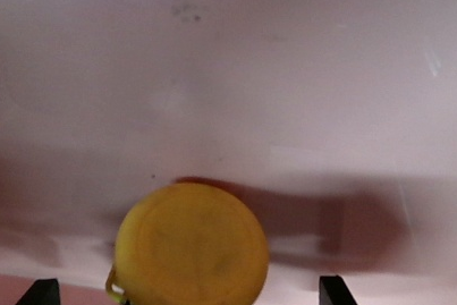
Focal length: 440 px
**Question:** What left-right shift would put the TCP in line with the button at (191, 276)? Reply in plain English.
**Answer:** The side-to-side move that centers the gripper on the button at (191, 276) is 0.3 cm to the right.

